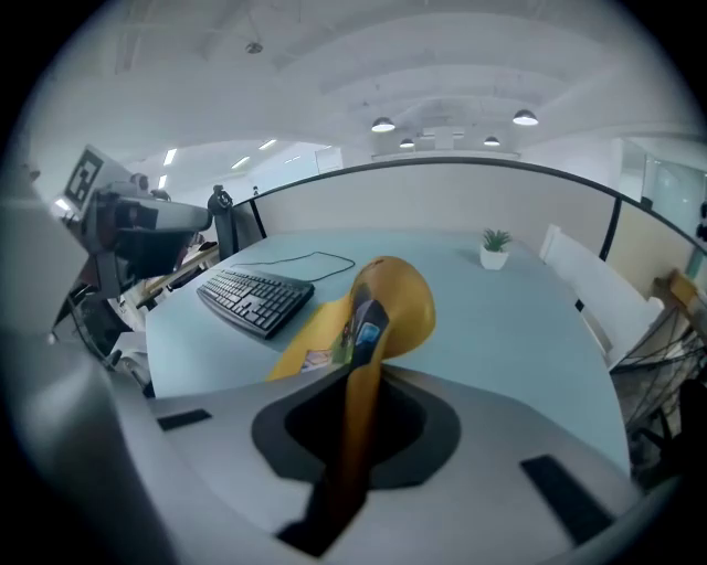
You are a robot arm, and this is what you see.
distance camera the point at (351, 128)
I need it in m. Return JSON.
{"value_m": 4.040}
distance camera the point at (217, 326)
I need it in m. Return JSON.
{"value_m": 0.275}
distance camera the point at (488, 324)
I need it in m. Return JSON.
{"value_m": 0.213}
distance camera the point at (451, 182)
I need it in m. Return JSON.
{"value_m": 0.485}
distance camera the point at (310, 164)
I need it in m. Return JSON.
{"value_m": 4.720}
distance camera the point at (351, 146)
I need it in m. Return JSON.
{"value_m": 4.410}
